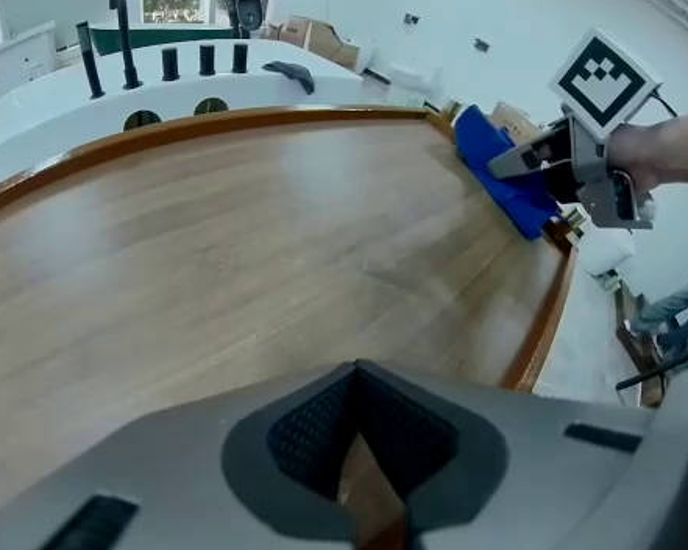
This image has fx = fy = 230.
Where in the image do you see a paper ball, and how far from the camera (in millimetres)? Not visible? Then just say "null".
null
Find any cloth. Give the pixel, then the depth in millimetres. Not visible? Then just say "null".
(x=518, y=203), 214 mm
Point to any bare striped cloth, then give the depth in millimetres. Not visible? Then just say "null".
null
